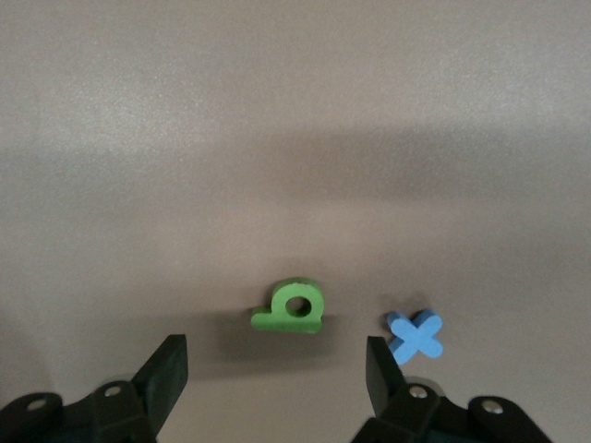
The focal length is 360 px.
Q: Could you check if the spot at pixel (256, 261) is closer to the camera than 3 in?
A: no
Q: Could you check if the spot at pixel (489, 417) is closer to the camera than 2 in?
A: no
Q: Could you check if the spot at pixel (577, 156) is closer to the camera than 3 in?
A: no
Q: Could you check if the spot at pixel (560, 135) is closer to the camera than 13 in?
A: yes
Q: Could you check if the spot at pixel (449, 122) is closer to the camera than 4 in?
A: no
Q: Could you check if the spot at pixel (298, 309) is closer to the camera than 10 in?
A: yes
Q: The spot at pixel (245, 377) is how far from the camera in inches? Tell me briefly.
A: Depth: 7.0 in.
